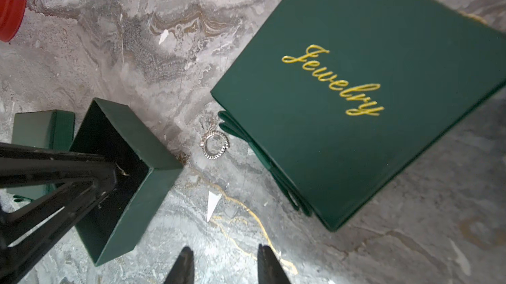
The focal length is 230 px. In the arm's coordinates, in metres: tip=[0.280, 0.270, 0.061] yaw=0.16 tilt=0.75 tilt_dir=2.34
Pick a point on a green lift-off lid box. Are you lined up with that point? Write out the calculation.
Green lift-off lid box: at (122, 219)
Where the gripper would land if lowered vertically: (267, 229)
Gap right in the picture ≈ -0.089 m
Gap up in the picture ≈ 0.000 m
Picture right, in the arm's axes = (cos(yaw), sin(yaw)) = (cos(0.16), sin(0.16)) = (0.987, 0.159)
Picture up, in the arm's axes = (-sin(yaw), cos(yaw)) = (-0.159, 0.987)
Move = gap right · picture right + gap up · picture up = -0.089 · (0.987, 0.159) + 0.000 · (-0.159, 0.987) = (-0.088, -0.014) m
Goal = tip + move = (0.280, 0.270) + (-0.088, -0.014) = (0.192, 0.256) m
Length of the move = √((-0.088)² + (-0.014)²) = 0.089 m
Lined up (within 0.02 m)? 0.089 ≥ 0.02, so no
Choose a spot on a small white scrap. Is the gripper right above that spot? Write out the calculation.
Small white scrap: at (212, 198)
Where the gripper would land if lowered vertically: (267, 229)
Gap right in the picture ≈ -0.038 m
Gap up in the picture ≈ 0.014 m
Picture right, in the arm's axes = (cos(yaw), sin(yaw)) = (cos(0.16), sin(0.16)) = (0.987, 0.159)
Picture up, in the arm's axes = (-sin(yaw), cos(yaw)) = (-0.159, 0.987)
Move = gap right · picture right + gap up · picture up = -0.038 · (0.987, 0.159) + 0.014 · (-0.159, 0.987) = (-0.040, 0.008) m
Goal = tip + move = (0.280, 0.270) + (-0.040, 0.008) = (0.240, 0.278) m
Length of the move = √((-0.040)² + 0.008²) = 0.041 m
Lined up (within 0.02 m)? 0.041 ≥ 0.02, so no
